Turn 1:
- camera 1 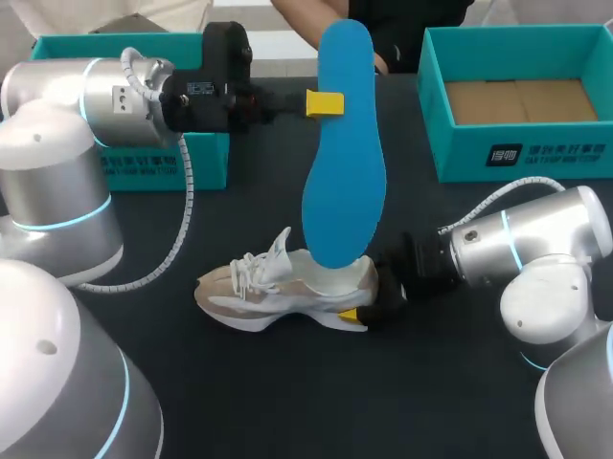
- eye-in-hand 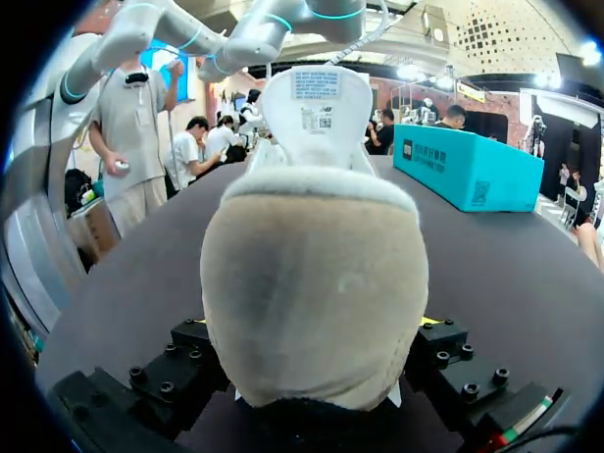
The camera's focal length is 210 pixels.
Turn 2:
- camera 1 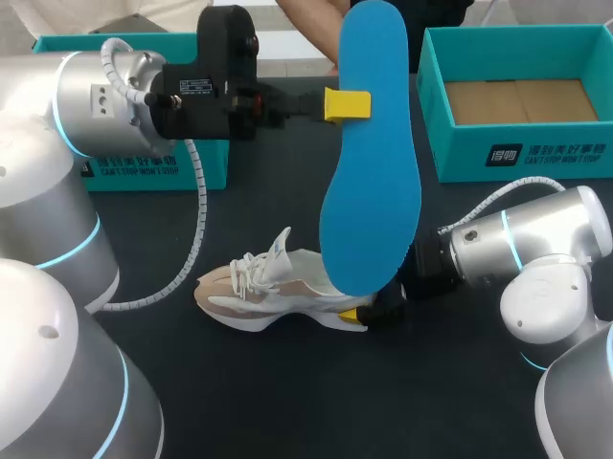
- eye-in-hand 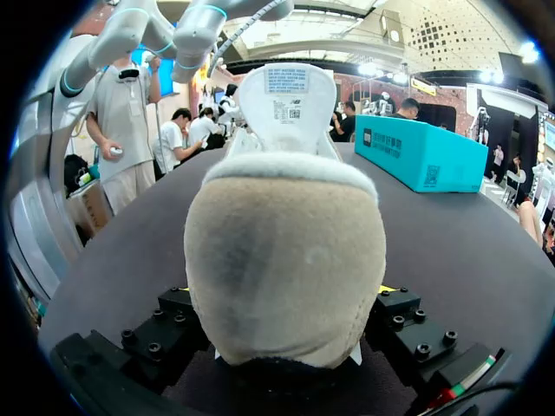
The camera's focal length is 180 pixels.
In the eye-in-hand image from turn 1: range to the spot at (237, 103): 4.37 m
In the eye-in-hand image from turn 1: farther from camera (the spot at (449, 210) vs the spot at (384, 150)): The spot at (384, 150)
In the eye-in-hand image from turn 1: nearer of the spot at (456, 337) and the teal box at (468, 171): The spot at (456, 337)
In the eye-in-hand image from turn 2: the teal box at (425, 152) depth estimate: 0.26 m
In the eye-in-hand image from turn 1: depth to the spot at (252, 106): 2.66 m
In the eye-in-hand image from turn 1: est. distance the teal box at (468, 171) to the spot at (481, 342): 0.28 m
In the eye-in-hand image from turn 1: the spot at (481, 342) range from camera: 0.09 m
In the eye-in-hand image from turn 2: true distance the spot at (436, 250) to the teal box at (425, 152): 0.21 m
